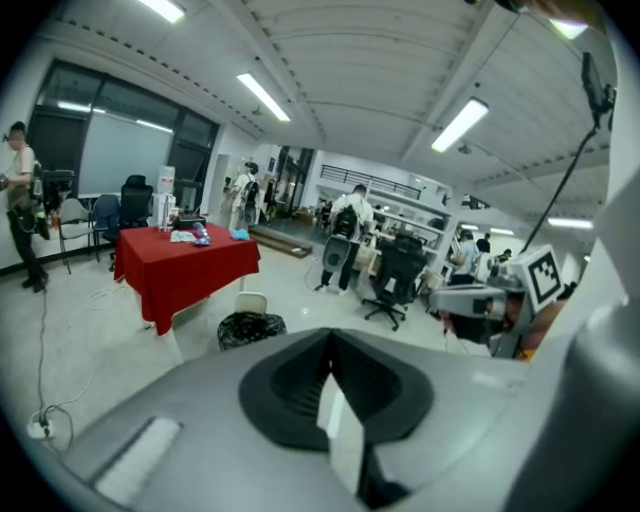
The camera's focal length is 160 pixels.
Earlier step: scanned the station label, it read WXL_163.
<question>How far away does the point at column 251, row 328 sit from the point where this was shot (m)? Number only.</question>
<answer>0.84</answer>
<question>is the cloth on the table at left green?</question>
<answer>No, it's red.</answer>
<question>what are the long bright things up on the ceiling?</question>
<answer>Strip lights</answer>
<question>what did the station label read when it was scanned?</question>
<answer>WXL_163</answer>
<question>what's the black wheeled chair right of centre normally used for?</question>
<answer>It's for sitting on, usually at a desk.</answer>
